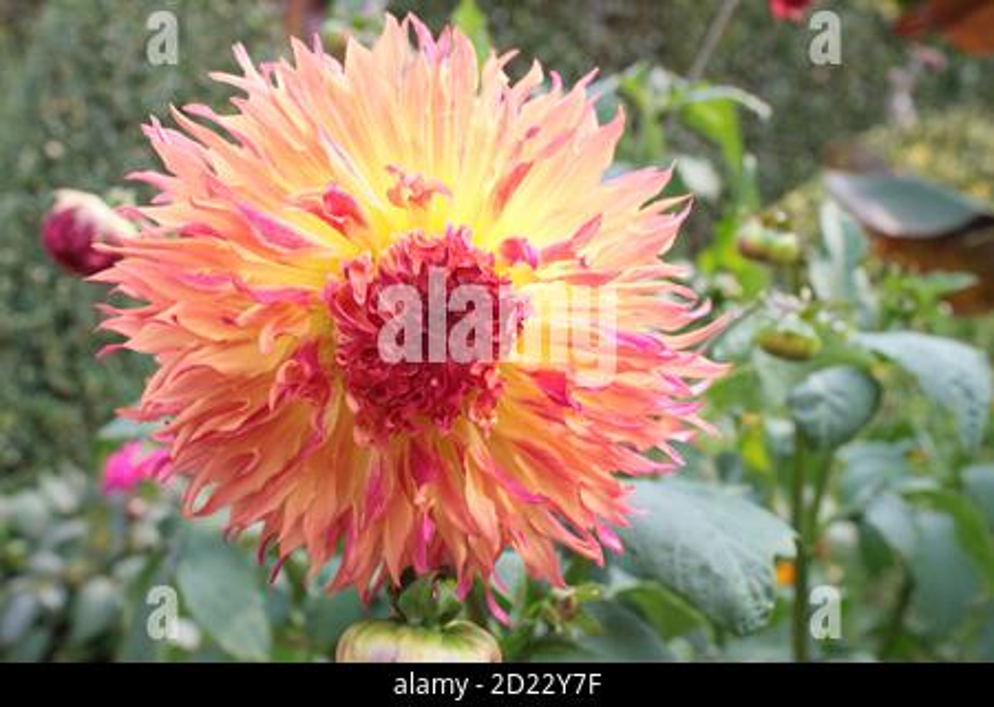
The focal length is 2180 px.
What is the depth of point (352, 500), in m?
0.49
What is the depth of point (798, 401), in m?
0.63
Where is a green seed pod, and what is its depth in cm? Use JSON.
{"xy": [416, 644], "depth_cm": 49.7}
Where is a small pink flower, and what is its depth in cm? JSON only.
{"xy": [82, 233], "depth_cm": 60.9}
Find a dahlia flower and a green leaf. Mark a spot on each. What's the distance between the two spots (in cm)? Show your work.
Dahlia flower: at (365, 261), depth ≈ 48.9 cm
Green leaf: at (710, 549), depth ≈ 56.5 cm
Offset in the image plane ≈ 11.1 cm
Depth offset = 56.5 − 48.9 = 7.6 cm
Straight-line distance = √(offset in the image plane² + depth offset²) = √(11.1² + 7.6²) = 13.5 cm
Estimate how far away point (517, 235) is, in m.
0.50
